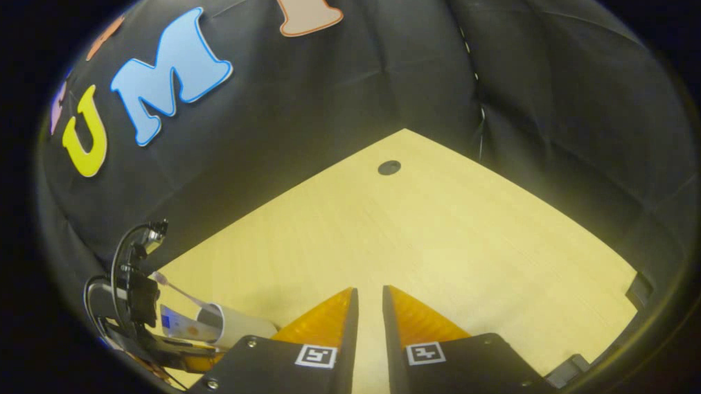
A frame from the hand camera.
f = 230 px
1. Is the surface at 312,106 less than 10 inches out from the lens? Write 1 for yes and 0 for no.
0
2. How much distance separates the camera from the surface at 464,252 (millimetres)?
Looks like 249 millimetres.
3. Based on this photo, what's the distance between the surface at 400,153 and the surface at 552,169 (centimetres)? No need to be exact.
About 38 centimetres.
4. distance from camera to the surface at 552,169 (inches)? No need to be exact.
Somewhere near 15 inches.
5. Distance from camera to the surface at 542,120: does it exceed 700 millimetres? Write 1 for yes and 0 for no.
0
